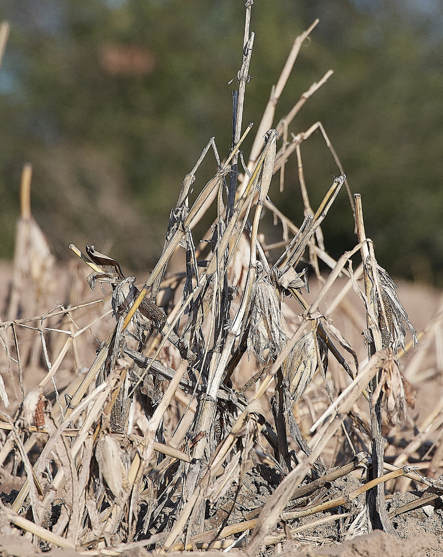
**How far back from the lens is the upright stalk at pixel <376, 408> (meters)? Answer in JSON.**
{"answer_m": 1.57}

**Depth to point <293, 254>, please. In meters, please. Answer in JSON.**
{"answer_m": 1.53}

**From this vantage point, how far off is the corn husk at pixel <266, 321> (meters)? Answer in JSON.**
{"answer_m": 1.48}

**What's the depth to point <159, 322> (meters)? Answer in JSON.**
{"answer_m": 1.57}

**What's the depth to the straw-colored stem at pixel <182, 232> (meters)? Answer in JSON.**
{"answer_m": 1.51}

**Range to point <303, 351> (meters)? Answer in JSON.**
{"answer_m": 1.51}

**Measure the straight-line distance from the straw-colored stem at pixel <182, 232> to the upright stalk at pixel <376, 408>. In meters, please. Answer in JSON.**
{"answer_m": 0.54}

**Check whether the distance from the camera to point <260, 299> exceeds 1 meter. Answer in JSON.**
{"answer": true}

